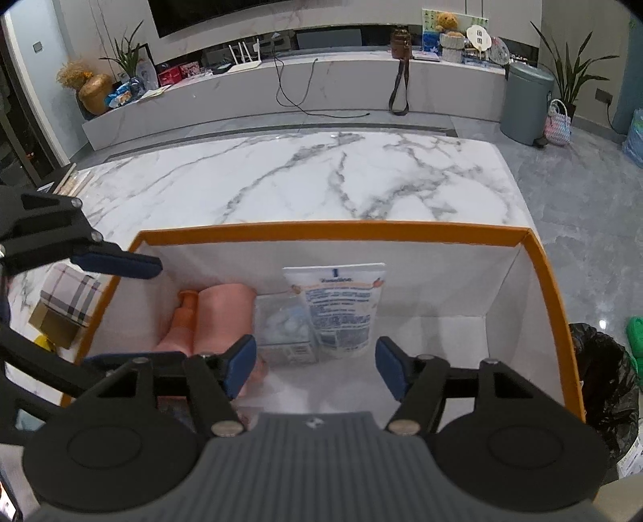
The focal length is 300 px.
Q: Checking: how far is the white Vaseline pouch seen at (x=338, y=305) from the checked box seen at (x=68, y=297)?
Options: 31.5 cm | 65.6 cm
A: 31.5 cm
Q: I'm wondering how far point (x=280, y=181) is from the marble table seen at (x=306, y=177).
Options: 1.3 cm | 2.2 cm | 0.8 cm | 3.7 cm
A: 3.7 cm
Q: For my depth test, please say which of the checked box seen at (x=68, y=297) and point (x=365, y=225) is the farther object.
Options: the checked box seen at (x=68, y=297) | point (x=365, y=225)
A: the checked box seen at (x=68, y=297)
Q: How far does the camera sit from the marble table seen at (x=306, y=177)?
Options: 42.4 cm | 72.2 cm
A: 42.4 cm
